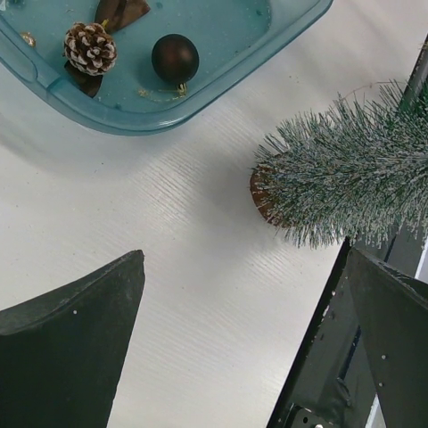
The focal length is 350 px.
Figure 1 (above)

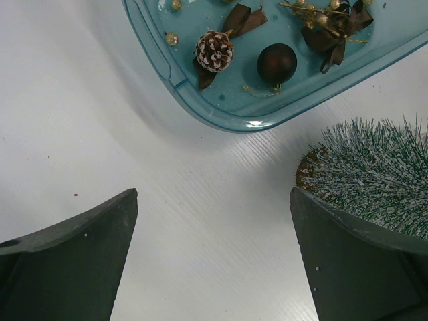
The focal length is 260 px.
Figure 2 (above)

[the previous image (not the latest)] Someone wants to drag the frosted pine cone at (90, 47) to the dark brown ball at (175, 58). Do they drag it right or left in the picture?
right
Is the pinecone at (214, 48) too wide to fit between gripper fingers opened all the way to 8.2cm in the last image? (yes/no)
no
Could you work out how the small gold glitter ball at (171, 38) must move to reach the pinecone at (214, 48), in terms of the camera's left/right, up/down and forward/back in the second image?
right 5.2cm, then down 2.1cm, then back 2.0cm
